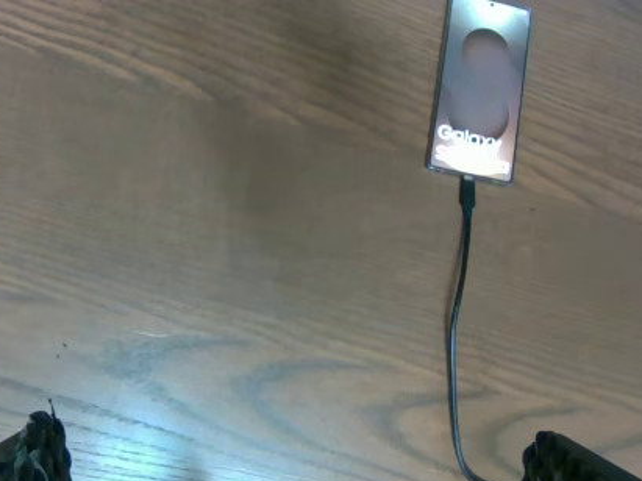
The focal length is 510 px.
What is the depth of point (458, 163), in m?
0.43
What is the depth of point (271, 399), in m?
0.40
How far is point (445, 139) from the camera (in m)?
0.43
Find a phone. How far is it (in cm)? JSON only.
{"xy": [486, 28], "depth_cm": 44.0}
